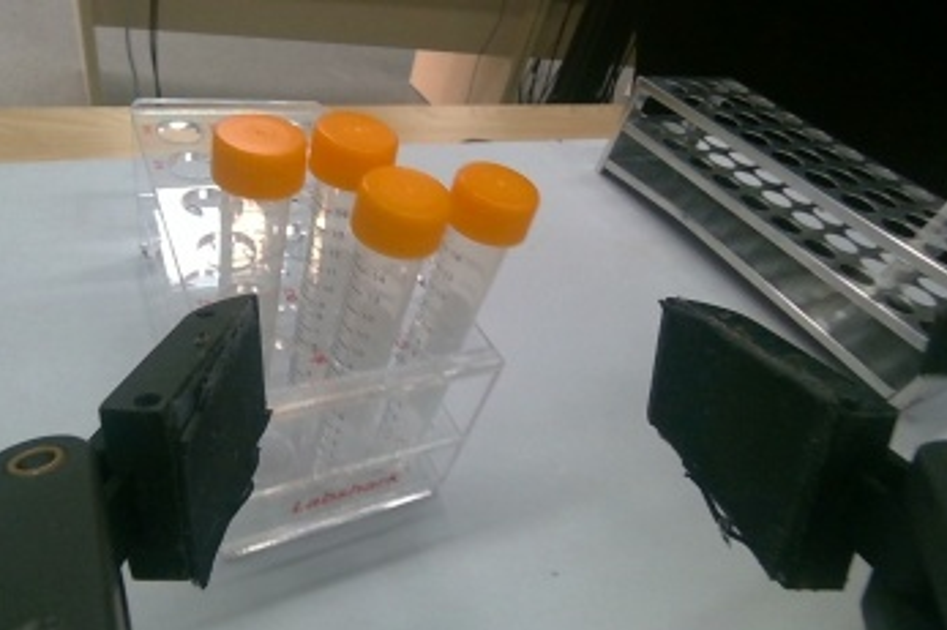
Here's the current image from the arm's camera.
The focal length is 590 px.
[request] If I flick the grey rack at pixel (825, 227) sideways toward whichever left-or-right border of the image is farthest, does it go right or left?
a: left
b: right
[reply] a
[request] Were the grey rack at pixel (825, 227) exchanged with an item placed at the very middle of the picture, in which direction, right or left, would the grey rack at pixel (825, 227) be carried?
a: left
b: right
[reply] a
